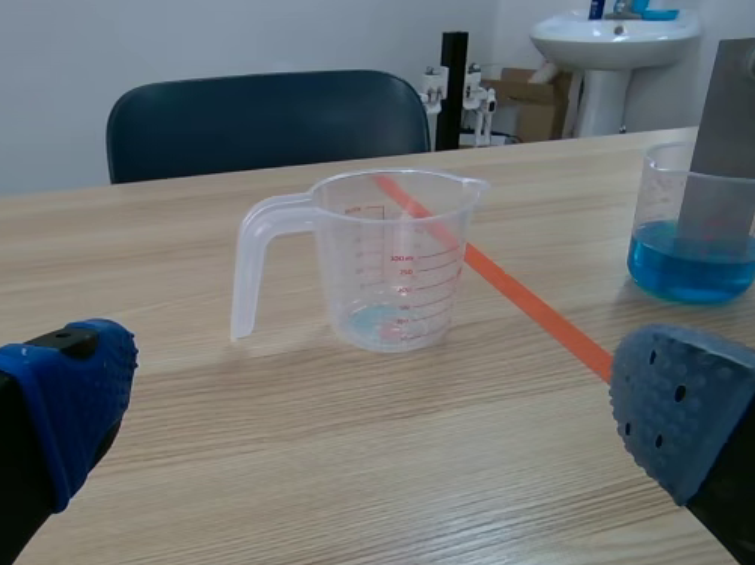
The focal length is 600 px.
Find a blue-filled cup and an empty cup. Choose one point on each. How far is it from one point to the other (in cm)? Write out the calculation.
Blue-filled cup: pixel (689, 270), depth: about 37.0 cm
Empty cup: pixel (395, 262), depth: about 30.1 cm
Difference across the image: about 19.5 cm
Depth difference = 37.0 - 30.1 = 6.9 cm
Straight-line distance = sqrt(difference across the image^2 + depth difference^2) = sqrt(19.5^2 + 6.9^2) = 20.7 cm
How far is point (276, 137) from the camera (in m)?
0.780
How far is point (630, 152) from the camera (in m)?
0.705
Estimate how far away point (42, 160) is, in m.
1.655
